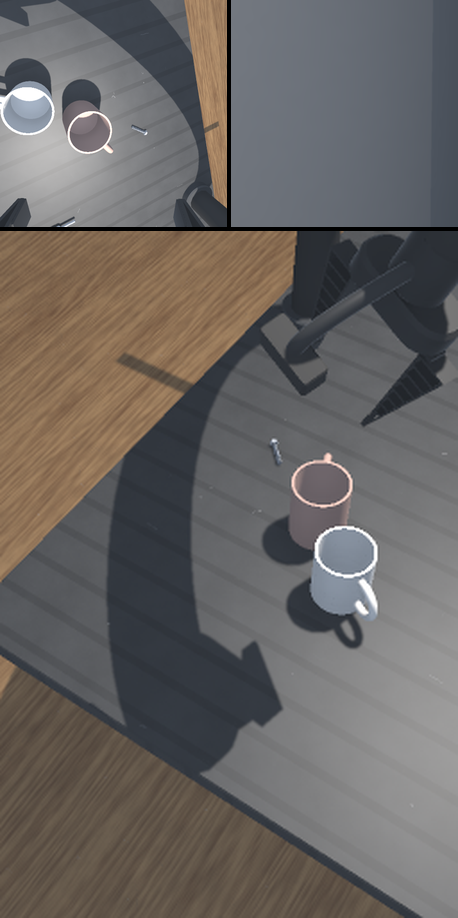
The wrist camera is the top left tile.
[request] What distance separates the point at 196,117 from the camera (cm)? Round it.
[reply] About 49 centimeters.
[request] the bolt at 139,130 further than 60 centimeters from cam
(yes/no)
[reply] No.
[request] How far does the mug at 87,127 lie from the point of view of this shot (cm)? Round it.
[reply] About 40 centimeters.
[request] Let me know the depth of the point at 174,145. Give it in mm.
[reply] About 492 millimeters.
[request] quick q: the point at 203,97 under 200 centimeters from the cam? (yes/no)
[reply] Yes.
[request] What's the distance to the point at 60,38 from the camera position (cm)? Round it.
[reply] About 35 centimeters.
